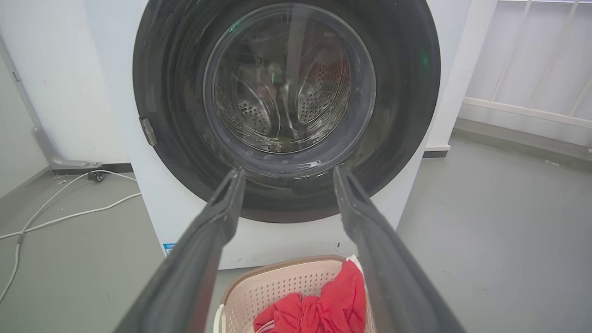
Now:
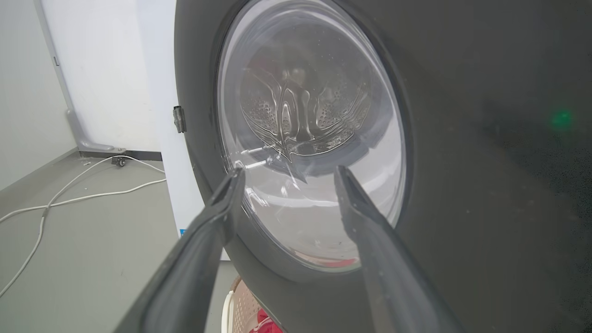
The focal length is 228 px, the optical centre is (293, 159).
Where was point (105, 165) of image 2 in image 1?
[81, 182]
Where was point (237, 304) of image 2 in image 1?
[229, 317]
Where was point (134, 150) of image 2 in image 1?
[111, 163]
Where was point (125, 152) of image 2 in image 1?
[101, 166]
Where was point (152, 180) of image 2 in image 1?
[133, 193]
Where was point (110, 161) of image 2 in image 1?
[86, 177]
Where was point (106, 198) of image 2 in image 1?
[84, 217]
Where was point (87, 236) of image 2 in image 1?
[67, 259]
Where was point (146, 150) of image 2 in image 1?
[123, 162]
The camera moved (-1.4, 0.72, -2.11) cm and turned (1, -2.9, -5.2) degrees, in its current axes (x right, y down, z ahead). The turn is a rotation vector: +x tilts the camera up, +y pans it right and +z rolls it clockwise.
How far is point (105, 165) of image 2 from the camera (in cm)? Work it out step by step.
Same point in image 1: (81, 182)
Lens distortion: too large to triangulate
Estimated depth ≈ 106.2 cm
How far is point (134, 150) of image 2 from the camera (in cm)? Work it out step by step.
Same point in image 1: (111, 163)
Lens distortion: small
With the camera's turn undone = (111, 163) rotated by (-1, 2.9, 5.2) degrees = (129, 151)
Disparity in x = 129 − 134 = -5 px, too small to triangulate
Estimated depth ≈ 109.6 cm
